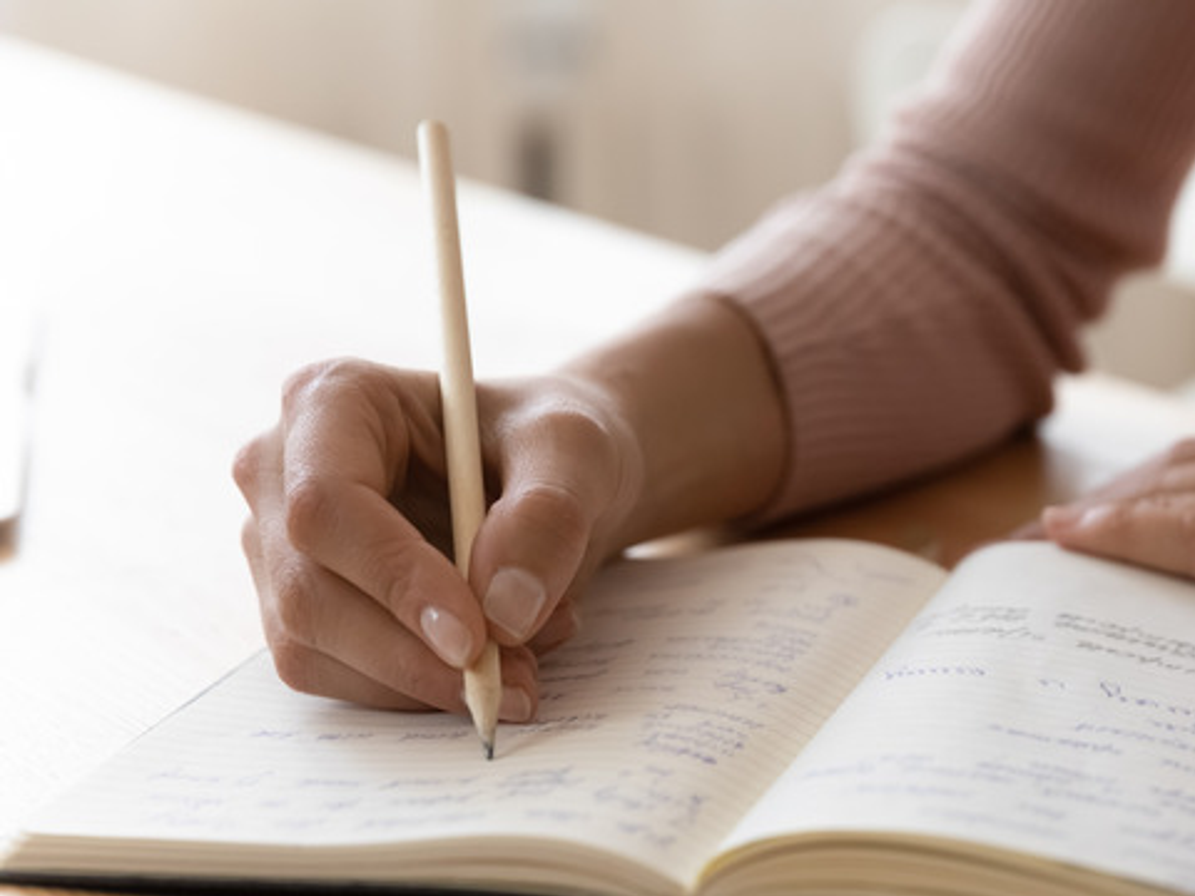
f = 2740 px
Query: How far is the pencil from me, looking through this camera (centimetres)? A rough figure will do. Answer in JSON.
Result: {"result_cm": 66}
